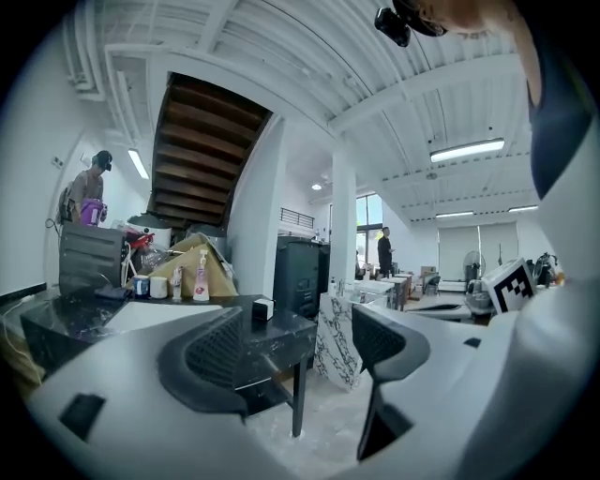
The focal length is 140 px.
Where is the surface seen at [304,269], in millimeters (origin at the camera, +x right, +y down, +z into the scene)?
(48, 299, 1453)

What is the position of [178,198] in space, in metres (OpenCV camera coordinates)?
(-1.929, -0.681, 1.805)

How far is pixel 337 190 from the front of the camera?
1.715 m

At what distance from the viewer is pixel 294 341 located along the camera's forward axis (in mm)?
432

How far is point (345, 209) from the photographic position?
1.593m

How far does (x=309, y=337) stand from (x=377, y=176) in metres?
3.093

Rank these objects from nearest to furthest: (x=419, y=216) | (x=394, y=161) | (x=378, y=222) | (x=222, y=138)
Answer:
(x=222, y=138), (x=394, y=161), (x=419, y=216), (x=378, y=222)

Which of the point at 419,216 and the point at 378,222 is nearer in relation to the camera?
the point at 419,216

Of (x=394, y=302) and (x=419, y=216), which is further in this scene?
(x=419, y=216)

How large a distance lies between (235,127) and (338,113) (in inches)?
50.61

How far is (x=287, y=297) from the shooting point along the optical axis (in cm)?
129.7

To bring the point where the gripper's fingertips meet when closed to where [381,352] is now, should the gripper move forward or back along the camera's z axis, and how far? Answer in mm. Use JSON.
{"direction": "back", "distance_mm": 55}

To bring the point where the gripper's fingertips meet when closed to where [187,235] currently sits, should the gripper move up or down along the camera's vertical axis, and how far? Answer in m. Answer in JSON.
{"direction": "up", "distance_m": 0.114}

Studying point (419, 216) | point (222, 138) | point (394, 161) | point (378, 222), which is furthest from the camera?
point (378, 222)

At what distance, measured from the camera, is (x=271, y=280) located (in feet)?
3.813

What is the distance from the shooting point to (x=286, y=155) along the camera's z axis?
4.317 feet

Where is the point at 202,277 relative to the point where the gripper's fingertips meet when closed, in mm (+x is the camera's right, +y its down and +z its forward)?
(-492, 133, 508)

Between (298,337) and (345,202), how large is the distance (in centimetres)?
151.6

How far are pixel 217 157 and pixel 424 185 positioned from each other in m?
4.013

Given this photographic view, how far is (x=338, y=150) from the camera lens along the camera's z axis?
174.8cm

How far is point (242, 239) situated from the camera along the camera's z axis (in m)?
1.720

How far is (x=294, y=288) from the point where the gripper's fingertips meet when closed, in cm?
129.7

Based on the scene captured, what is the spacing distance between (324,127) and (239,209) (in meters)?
1.642

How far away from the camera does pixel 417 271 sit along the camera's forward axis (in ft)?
14.307

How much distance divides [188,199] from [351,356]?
289.0 cm

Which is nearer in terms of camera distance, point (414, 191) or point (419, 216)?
point (414, 191)

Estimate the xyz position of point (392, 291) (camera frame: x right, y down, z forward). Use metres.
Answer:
(1.476, 0.802, 1.953)
